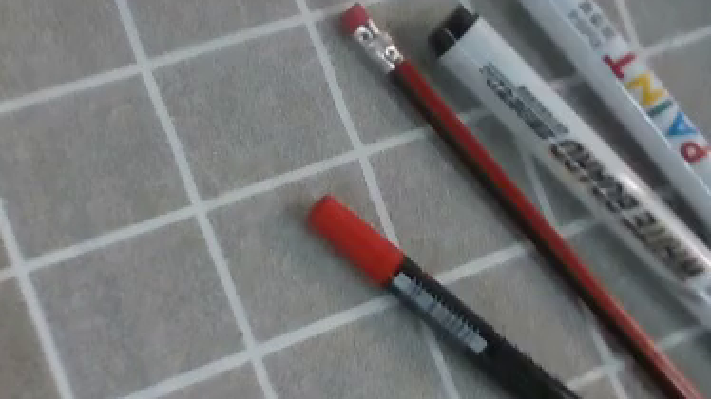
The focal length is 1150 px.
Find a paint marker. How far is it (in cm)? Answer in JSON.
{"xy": [656, 137], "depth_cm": 32.0}
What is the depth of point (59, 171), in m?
0.282
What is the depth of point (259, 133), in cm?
29.8
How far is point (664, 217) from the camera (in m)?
0.311
